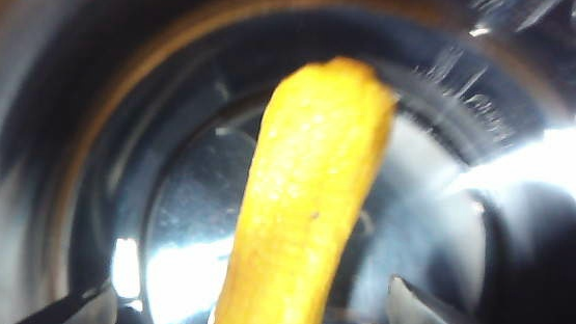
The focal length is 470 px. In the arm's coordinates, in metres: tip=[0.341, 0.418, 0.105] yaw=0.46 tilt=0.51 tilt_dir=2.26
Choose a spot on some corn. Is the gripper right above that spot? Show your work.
Corn: pixel (302, 250)
Going straight down, the gripper lands at: (251, 287)
Error right in the picture ≈ 0.014 m
Error up in the picture ≈ 0.011 m
Picture right, in the arm's axes = (cos(yaw), sin(yaw)) = (cos(0.46), sin(0.46)) = (0.896, 0.444)
Picture up, in the arm's axes = (-sin(yaw), cos(yaw)) = (-0.444, 0.896)
Move = error right × picture right + error up × picture up = 0.014 × (0.896, 0.444) + 0.011 × (-0.444, 0.896) = (0.008, 0.016) m
Goal = tip + move = (0.341, 0.418) + (0.008, 0.016) = (0.349, 0.434) m
Length of the move = √(0.008² + 0.016²) = 0.018 m
Lined up (within 0.02 m)? 0.018 < 0.02, so yes
